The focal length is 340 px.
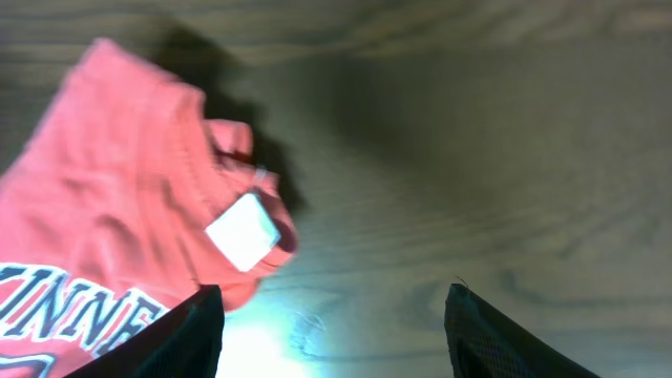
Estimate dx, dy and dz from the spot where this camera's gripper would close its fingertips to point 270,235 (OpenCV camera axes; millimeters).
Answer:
(-35, -8, 98)

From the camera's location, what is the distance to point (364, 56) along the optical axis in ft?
0.862

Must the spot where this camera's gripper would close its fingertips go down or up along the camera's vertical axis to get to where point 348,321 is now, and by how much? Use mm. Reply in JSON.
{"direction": "down", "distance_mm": 66}

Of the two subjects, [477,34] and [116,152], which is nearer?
[116,152]

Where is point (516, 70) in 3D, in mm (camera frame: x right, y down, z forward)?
(148, -94, 273)

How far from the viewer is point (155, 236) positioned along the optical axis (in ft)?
0.645

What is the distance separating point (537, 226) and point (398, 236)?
0.373 ft

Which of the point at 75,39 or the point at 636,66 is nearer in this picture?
the point at 75,39

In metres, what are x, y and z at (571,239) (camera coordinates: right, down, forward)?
(0.193, 0.042, 0.273)

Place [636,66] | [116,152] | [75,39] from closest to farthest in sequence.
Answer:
1. [116,152]
2. [75,39]
3. [636,66]

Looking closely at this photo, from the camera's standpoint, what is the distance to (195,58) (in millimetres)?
251

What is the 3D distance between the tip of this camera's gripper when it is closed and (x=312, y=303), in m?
0.168

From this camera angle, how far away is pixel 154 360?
0.208 ft

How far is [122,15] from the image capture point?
24.8 centimetres

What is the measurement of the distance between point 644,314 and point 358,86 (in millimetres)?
296

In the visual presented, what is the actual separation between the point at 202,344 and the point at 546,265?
27.6cm

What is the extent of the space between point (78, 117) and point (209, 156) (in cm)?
7.0

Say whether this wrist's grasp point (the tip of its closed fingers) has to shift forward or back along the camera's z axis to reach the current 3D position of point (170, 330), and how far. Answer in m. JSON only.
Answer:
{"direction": "back", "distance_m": 0.024}

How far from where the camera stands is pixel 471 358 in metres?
0.083

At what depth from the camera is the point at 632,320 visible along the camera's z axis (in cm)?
27.5

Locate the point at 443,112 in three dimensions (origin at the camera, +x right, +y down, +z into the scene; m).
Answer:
(0.087, -0.059, 0.267)

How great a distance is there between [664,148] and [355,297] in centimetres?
28.5

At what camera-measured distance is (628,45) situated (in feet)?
0.925

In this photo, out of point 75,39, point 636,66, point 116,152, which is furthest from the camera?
point 636,66

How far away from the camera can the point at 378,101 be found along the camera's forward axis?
0.861 feet

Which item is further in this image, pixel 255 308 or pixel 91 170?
pixel 255 308

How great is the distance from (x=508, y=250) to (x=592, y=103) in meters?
0.141
